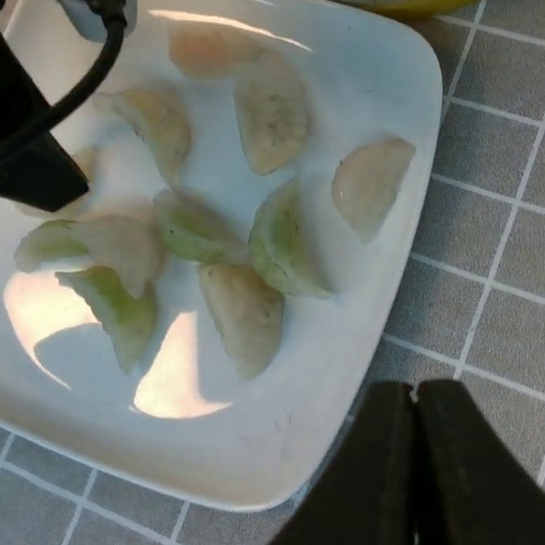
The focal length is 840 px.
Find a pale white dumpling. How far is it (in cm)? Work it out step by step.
Pixel: (370, 172)
Edge pixels: (350, 225), (384, 138)
Size in pixels = √((384 − 350)² + (225 − 138)²) = 93 px
Actual size ≈ 4.2 cm
Distance = focal length × actual size / size in pixels = 840 × 4.2 / 93 = 37.9 cm
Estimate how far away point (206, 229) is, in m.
0.387
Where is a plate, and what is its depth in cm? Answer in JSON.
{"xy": [217, 439], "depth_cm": 36.8}
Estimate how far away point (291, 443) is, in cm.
35.7
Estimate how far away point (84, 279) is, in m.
0.382
